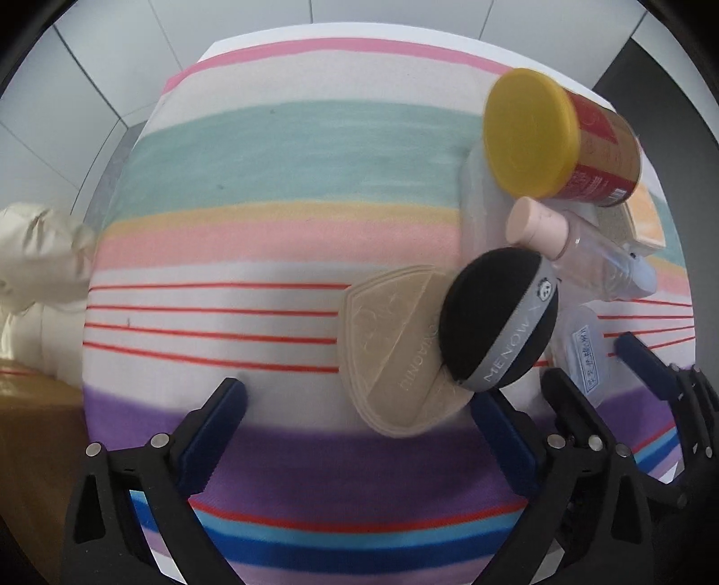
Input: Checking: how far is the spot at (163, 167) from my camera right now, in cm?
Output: Around 13.5 centimetres
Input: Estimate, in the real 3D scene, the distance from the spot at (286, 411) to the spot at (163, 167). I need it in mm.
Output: Around 173 millimetres
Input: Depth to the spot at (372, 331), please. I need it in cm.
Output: Around 9.4 centimetres
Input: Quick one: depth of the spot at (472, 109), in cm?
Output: Around 14.7 centimetres
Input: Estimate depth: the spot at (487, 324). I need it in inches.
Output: Around 3.1 inches
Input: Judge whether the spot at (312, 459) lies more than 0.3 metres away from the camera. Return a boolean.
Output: False
